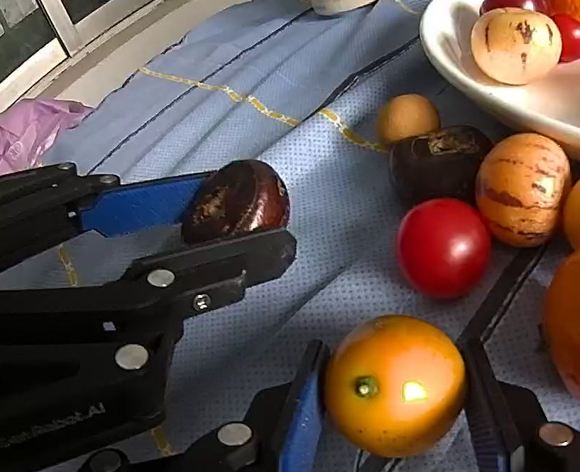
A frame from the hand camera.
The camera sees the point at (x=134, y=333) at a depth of 0.098 m.
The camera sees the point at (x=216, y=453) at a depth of 0.073 m.
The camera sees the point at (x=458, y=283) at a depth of 0.124 m.
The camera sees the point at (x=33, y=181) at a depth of 0.152 m.
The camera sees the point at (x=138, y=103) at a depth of 0.394 m.
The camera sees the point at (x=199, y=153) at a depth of 0.263 m.
